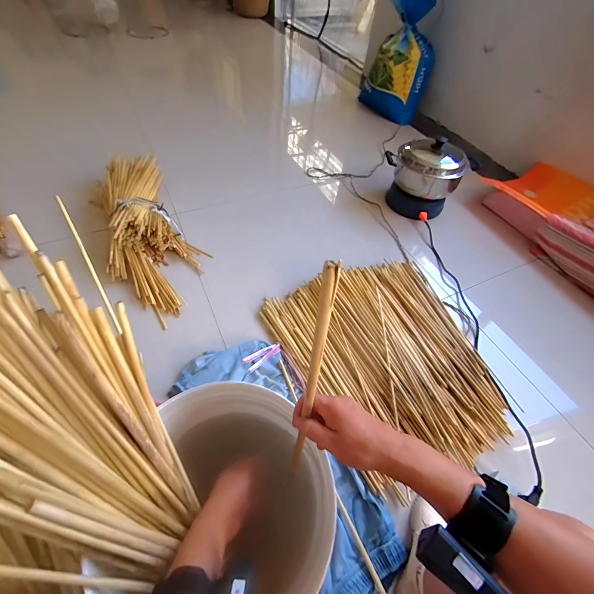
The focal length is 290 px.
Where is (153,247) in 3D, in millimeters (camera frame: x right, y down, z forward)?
(-499, -173, 1026)

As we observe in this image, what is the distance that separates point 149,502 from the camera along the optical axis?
1.239 feet

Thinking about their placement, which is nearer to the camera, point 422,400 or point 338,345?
point 422,400

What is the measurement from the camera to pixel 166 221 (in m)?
1.079

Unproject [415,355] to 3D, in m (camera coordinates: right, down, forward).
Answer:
(0.344, 0.170, 0.855)

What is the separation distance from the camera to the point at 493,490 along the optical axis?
280 millimetres

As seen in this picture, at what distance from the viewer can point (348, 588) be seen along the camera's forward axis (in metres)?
0.577

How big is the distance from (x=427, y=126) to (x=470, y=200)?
2.454 feet

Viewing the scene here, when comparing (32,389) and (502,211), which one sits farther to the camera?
(502,211)

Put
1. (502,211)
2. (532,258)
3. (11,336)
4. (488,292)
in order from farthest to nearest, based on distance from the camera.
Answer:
(488,292) > (502,211) > (532,258) > (11,336)

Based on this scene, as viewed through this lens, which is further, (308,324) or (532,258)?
(532,258)

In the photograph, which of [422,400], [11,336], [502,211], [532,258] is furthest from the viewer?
[502,211]

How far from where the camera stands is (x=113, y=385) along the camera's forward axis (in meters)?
0.359

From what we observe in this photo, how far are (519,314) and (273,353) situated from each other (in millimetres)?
1516

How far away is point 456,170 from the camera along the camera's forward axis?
48.13 inches

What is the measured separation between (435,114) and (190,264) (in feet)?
7.032

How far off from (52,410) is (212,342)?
1.861 ft

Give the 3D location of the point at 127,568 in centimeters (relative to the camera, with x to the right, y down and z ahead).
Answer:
(-19.9, 31.8, 34.5)

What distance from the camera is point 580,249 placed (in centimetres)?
114.4

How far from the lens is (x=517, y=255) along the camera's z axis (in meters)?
1.331

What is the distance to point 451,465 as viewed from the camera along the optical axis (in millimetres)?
299

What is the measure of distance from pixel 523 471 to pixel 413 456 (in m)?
0.663

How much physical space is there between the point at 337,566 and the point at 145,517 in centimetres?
44.7
